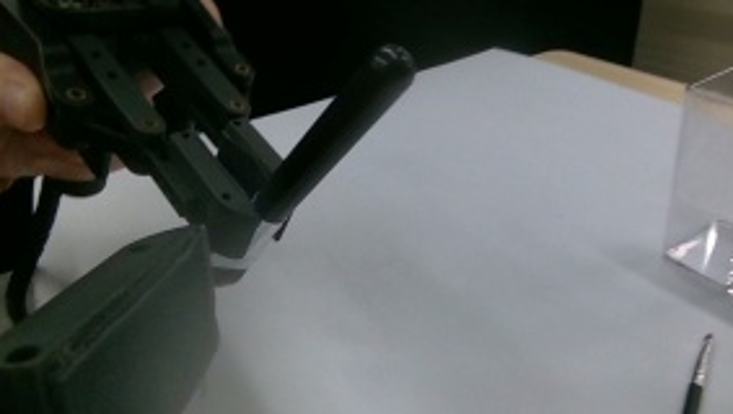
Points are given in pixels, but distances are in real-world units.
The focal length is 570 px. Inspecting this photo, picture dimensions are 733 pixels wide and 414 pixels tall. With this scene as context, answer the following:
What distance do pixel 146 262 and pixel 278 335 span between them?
23.0cm

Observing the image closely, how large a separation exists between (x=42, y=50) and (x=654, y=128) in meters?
0.415

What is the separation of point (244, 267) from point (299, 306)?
126 millimetres

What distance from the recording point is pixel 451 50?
1005mm

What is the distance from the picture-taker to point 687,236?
28.1 centimetres

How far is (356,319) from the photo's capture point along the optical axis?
0.981 ft

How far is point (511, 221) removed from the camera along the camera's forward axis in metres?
0.353

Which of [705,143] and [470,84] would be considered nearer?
[705,143]

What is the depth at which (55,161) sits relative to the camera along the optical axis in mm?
255

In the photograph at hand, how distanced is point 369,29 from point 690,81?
1.137m

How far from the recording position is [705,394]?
224 millimetres

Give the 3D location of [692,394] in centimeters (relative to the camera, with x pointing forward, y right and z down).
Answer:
(22.1, 13.7, 7.9)

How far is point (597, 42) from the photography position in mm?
1217

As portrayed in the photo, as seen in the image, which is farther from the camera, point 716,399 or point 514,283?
point 514,283

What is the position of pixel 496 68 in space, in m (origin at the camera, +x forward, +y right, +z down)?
(0.602, 0.142, -0.152)

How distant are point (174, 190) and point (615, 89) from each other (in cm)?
45.4

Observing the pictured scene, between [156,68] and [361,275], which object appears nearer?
[156,68]

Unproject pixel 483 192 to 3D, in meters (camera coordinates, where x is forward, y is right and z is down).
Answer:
(0.389, 0.083, -0.010)

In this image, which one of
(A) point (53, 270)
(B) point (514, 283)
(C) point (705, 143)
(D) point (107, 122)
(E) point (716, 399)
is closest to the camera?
(D) point (107, 122)

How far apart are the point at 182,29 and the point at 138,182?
0.916 ft

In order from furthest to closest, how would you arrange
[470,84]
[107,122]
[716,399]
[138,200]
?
[470,84] > [138,200] > [716,399] > [107,122]

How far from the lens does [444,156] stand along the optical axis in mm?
442

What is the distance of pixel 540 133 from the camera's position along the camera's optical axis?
454 mm
